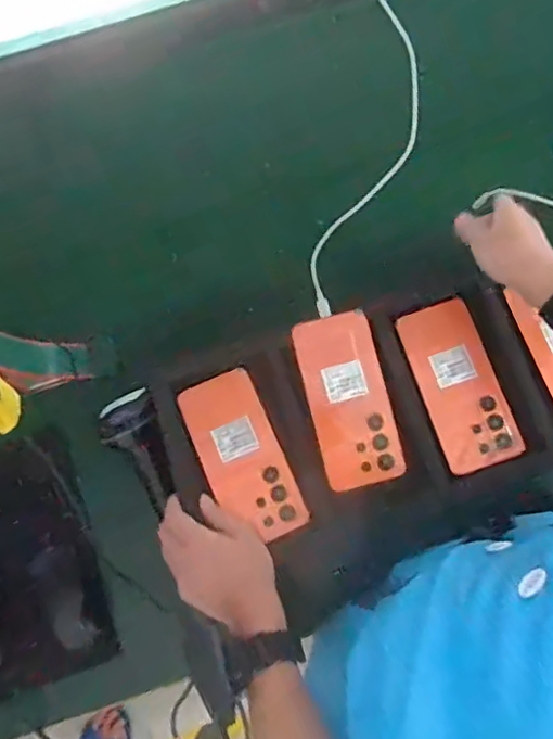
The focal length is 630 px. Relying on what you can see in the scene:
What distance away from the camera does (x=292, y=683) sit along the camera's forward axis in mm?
514

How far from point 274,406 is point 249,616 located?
0.639ft

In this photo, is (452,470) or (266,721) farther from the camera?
(452,470)

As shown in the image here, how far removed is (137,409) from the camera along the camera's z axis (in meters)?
0.661

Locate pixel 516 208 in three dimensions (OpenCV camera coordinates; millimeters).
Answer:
(228, -152, 581)

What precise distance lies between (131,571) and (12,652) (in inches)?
5.46

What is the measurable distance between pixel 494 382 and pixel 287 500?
24.0cm

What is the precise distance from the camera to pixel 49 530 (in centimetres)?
69.7

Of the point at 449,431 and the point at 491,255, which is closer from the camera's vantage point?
the point at 491,255

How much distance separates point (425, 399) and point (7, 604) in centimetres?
48.5

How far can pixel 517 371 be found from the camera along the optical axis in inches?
24.75

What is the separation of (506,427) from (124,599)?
443mm

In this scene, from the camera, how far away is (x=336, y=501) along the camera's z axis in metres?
0.610

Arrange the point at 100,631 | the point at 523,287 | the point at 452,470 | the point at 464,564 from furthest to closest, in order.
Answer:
the point at 100,631 → the point at 452,470 → the point at 523,287 → the point at 464,564

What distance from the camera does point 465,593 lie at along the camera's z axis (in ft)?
1.322

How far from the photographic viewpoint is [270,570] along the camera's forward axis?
1.892ft

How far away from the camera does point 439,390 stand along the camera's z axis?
2.066 feet

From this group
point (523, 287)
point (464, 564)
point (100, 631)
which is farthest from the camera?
point (100, 631)

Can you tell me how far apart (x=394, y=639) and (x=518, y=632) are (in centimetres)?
10.1

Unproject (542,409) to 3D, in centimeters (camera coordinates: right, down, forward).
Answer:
(26.6, 4.0, 61.7)

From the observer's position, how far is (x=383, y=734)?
343 mm

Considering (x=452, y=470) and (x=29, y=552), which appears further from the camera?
(x=29, y=552)

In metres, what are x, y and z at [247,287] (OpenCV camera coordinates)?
(-0.028, -0.083, 0.630)
